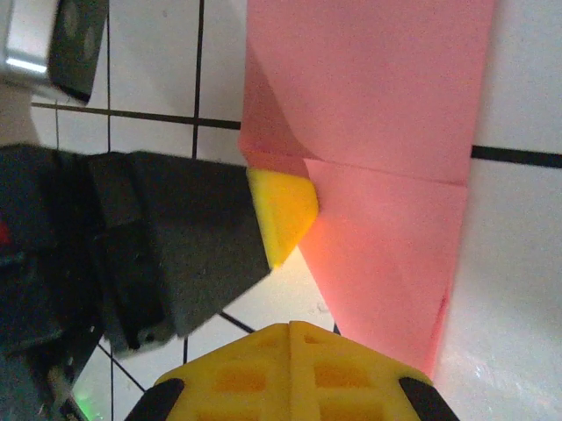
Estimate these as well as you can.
I need to know: is pixel (529,23) over 20 cm from the camera? Answer yes or no.
Answer:
no
Is pixel (536,259) nearer to the camera than pixel (87,46), or the other way round? Answer in a sentence.
Answer:
Of pixel (87,46) and pixel (536,259), the shallower in depth is pixel (536,259).
How far into the scene is pixel (259,243), counting from the camera? No need to be exact. Answer in a sentence.
Answer:
The estimated depth of pixel (259,243) from the camera is 11 cm.
Could you estimate how far pixel (432,83) is from the camera? No need to be exact. Answer in a sentence.
Answer:
From the viewpoint of this photo, pixel (432,83) is 11 cm away.
Can you see whether pixel (170,239) or pixel (361,200) is farther from the camera? Answer in a sentence.
Answer:
Of the pair pixel (170,239) and pixel (361,200), the one farther out is pixel (361,200).
